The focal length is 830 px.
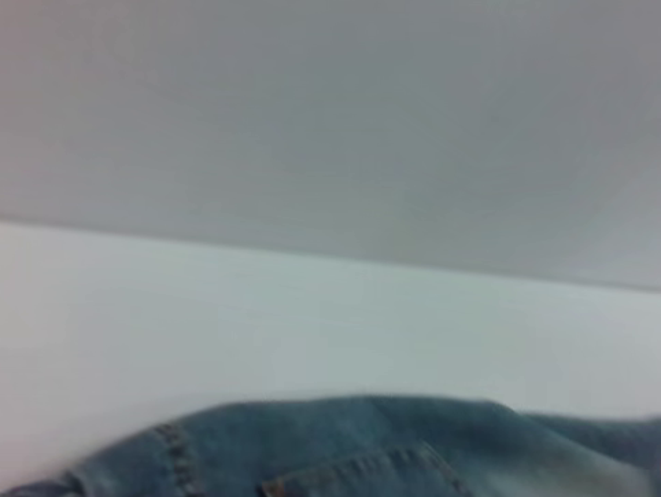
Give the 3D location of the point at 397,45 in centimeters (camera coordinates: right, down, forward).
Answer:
(3.3, -9.9, 41.0)

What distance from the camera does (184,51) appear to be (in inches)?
14.19

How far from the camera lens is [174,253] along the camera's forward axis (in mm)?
427

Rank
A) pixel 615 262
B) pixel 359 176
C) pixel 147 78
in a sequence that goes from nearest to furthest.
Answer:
pixel 147 78, pixel 359 176, pixel 615 262

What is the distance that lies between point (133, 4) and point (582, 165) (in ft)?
1.11

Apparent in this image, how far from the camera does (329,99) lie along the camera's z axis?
1.371ft

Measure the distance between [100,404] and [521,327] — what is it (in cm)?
31.7

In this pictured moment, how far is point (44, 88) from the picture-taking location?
1.134 ft

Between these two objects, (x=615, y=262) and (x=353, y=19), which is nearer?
(x=353, y=19)

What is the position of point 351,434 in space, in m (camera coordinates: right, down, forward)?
(0.010, 0.086, 0.388)

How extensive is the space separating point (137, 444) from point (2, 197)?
5.37 inches

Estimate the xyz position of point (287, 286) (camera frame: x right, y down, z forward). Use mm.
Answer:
(-24, 21, 460)

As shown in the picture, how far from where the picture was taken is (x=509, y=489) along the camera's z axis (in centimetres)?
43.2

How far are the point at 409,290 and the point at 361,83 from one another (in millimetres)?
155

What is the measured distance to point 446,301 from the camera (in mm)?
538

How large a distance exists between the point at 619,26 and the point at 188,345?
294 mm

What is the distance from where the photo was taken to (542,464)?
1.483 ft

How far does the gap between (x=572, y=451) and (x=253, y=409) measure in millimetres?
194

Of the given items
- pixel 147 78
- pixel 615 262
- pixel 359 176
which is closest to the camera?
pixel 147 78

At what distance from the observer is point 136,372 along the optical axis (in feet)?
1.18

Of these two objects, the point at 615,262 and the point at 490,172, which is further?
the point at 615,262

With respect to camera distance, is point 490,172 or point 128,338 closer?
point 128,338

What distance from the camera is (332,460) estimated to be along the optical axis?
0.37m
